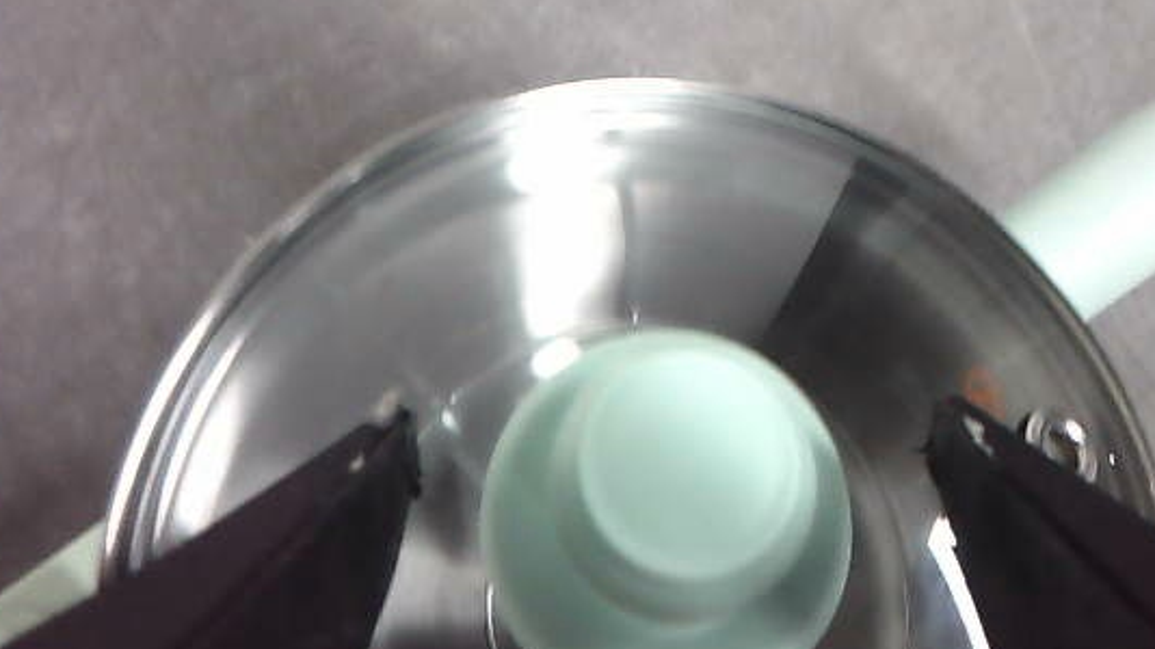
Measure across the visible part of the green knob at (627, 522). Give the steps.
True span ≈ 4.7 cm
Edge pixels: (481, 522), (851, 522)
Span in pixels = 851 − 481 = 370 px
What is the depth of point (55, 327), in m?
0.30
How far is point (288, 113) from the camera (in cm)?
33.8
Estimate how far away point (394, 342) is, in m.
0.17
